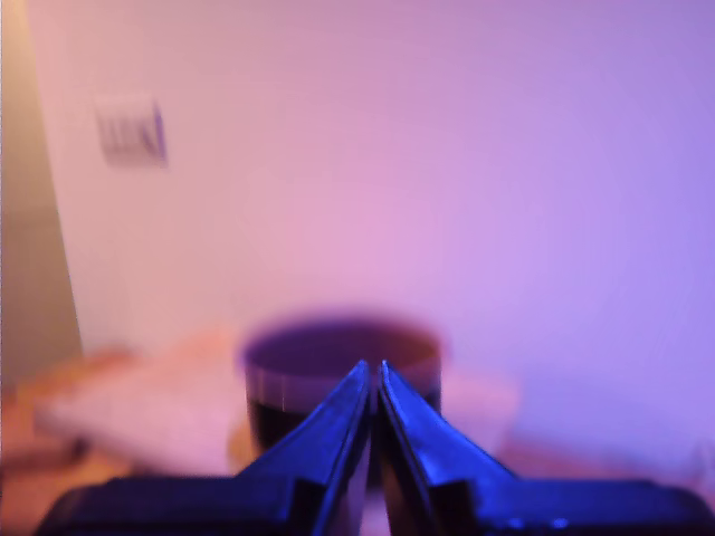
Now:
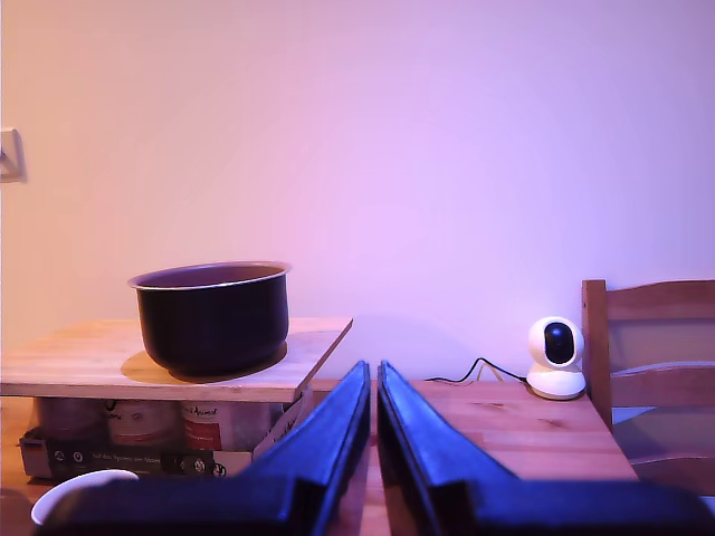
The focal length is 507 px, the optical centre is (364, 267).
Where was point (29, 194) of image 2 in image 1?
[168, 183]
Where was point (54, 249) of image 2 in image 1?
[189, 244]
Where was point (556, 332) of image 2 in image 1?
out of view
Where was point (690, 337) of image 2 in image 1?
out of view
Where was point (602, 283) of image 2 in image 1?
out of view
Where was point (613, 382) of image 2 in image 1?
out of view
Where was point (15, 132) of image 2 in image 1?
[154, 112]
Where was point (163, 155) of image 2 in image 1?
[305, 149]
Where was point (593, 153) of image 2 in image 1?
out of view
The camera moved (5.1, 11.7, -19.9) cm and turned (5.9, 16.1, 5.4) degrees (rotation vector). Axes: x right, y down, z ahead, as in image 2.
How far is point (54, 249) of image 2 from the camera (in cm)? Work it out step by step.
Same point in image 1: (189, 244)
Lens distortion: small
Corrected for the turn = (189, 244) rotated by (-5.9, -16.1, -5.4) degrees = (7, 324)
Shift in y = 324 - 249 = 75 px
Pixels from centre = 324 - 267 = 57 px
Depth = (focal length * move down - pixels from centre * move ahead) / shift = (507 * 11.7 - 57 * (-19.9)) / 75 = (5931.9 - (-1134.3)) / 75 = 7066.2 / 75 = 94.2 cm
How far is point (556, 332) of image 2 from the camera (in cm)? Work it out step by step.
Same point in image 1: out of view, so can't triangulate
Depth ≈ 81.0 cm
